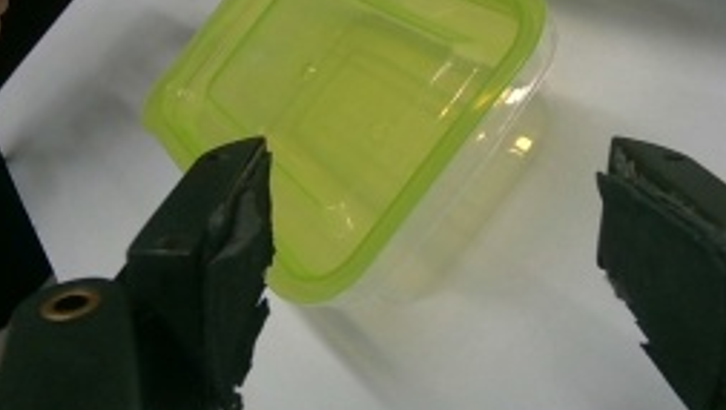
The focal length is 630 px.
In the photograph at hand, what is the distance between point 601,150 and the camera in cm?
18.9

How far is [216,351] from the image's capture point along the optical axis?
7.7 cm

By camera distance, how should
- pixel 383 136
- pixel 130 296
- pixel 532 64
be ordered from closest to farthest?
pixel 130 296, pixel 532 64, pixel 383 136

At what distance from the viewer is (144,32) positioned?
40.4cm

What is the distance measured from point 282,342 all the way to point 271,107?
93 millimetres

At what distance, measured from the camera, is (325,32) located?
0.842ft

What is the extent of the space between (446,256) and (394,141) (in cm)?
4.8

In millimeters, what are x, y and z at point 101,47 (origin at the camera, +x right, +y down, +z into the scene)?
(-182, -111, 433)

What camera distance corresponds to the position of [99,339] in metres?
0.063

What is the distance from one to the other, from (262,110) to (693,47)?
0.160m

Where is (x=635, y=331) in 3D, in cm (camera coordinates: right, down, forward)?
(7.2, 3.3, 16.5)

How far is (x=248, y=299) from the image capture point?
0.289 feet

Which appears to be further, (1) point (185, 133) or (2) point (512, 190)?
(1) point (185, 133)

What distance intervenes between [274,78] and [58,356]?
0.207 meters

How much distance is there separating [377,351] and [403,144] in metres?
0.072

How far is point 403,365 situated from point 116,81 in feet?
0.951

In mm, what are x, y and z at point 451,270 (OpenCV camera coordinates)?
(29, 21, 204)

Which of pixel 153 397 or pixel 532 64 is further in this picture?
pixel 532 64

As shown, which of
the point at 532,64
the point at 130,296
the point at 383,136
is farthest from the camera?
the point at 383,136

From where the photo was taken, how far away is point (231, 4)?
0.256 meters

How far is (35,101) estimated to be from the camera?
0.457 meters

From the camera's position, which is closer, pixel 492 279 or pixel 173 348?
pixel 173 348

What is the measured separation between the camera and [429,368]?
0.643ft
